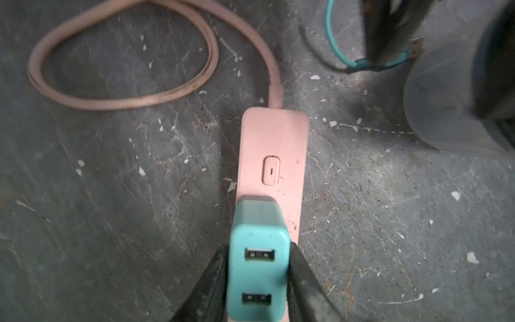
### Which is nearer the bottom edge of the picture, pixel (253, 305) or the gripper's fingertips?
Pixel (253, 305) is closer to the bottom edge than the gripper's fingertips.

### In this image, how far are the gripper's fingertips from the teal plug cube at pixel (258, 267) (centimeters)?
2 cm from the fingertips.

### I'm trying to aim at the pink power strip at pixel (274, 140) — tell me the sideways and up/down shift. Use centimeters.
Roughly 1 cm to the right and 4 cm up.

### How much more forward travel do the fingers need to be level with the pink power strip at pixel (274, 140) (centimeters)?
I'd say 4 cm.

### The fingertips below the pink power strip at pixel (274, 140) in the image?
Yes.

